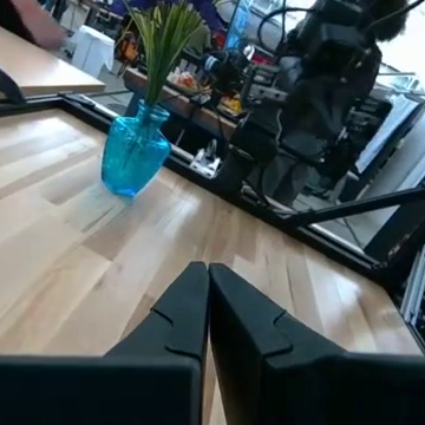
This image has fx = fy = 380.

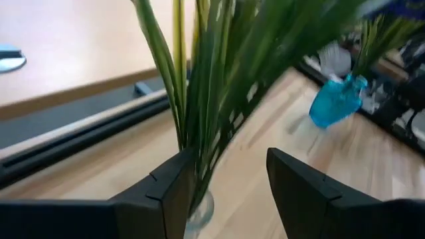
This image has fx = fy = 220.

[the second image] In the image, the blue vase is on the right.
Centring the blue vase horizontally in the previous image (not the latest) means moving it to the right.
